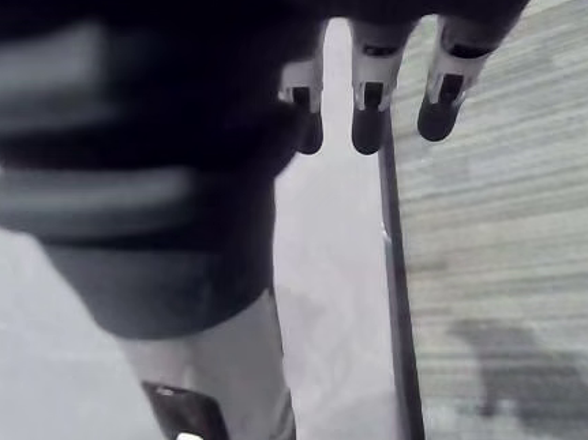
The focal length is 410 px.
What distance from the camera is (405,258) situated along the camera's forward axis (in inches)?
27.78

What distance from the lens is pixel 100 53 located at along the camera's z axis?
0.162ft

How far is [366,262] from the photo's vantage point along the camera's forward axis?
0.554m

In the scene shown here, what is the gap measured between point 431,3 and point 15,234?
235 millimetres

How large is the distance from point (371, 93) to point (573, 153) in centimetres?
58.5

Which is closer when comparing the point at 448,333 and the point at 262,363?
the point at 262,363

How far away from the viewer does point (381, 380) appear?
0.512 m

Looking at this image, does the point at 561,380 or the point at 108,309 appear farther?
the point at 561,380

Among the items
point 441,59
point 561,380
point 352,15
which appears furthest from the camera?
point 561,380

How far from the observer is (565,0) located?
67.3 centimetres

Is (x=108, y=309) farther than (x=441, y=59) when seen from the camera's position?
No

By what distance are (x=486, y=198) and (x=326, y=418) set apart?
44.1cm

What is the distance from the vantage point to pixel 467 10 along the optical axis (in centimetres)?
8.5

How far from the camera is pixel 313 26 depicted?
2.57 inches

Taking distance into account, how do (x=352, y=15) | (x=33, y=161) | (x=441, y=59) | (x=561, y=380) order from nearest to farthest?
(x=33, y=161) → (x=352, y=15) → (x=441, y=59) → (x=561, y=380)

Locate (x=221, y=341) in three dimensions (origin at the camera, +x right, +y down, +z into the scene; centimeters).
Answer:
(-1.3, 2.3, 7.7)

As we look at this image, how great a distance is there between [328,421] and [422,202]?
0.433m

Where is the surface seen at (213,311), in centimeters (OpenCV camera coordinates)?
(-1.4, 1.6, 7.3)

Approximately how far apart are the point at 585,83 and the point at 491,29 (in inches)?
26.55

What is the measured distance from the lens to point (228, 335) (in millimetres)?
77

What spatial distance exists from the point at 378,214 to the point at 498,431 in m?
0.356

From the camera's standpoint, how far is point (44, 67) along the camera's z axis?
0.171ft

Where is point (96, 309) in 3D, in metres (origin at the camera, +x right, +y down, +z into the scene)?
(-0.032, 0.015, 0.069)
